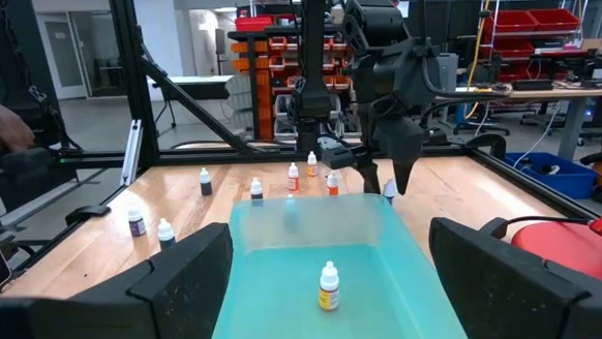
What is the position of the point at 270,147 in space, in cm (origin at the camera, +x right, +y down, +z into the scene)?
(-7.3, -5.3, 79.5)

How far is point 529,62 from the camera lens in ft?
11.44

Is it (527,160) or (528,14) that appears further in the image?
(528,14)

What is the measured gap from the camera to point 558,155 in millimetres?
2555

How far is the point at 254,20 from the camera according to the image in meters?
2.33

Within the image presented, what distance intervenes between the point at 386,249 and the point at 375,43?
0.840 ft

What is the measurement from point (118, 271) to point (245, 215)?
16.4 centimetres

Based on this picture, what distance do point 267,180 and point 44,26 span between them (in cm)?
484.6

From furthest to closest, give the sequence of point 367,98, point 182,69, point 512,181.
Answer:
point 182,69
point 512,181
point 367,98

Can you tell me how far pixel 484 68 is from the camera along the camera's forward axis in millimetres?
2550

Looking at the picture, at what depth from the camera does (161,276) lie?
2.58 inches

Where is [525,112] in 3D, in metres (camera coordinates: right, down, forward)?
(2.473, -0.631, 3.652)

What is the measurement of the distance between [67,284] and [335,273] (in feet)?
0.99

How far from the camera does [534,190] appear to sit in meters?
0.54

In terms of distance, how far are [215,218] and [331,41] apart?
6.111ft

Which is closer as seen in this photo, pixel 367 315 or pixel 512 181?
pixel 367 315

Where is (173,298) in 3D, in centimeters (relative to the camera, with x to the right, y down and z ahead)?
(-2.5, 2.5, 6.5)

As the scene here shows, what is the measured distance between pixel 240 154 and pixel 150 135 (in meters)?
0.20

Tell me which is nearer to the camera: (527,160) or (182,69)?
(527,160)

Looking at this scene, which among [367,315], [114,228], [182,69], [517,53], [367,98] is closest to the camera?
[367,315]

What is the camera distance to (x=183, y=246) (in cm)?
7.9

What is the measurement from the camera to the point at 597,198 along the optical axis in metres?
2.11

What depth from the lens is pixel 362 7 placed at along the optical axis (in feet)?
1.39
